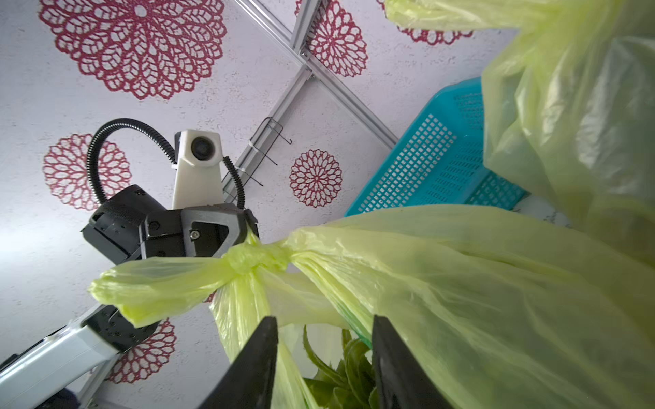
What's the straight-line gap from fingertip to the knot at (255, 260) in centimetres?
6 cm

